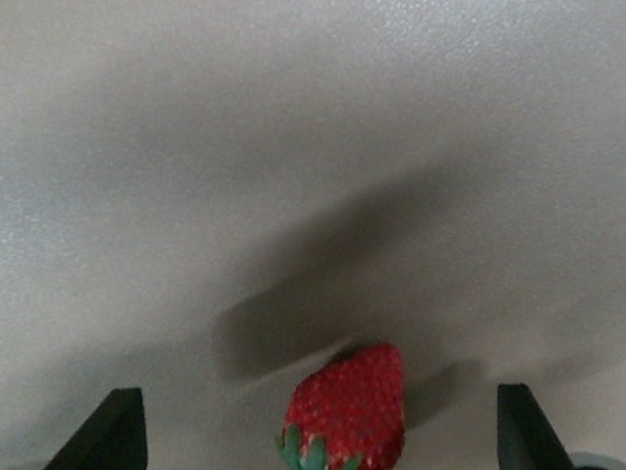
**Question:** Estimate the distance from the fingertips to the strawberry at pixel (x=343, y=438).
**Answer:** Roughly 0.8 inches.

